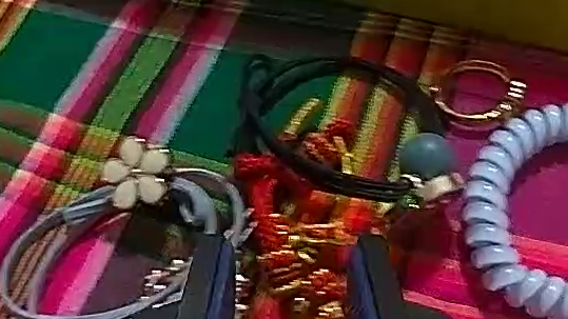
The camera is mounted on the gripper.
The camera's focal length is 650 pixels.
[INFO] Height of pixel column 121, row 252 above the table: 0 in
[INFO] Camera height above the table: 5 in
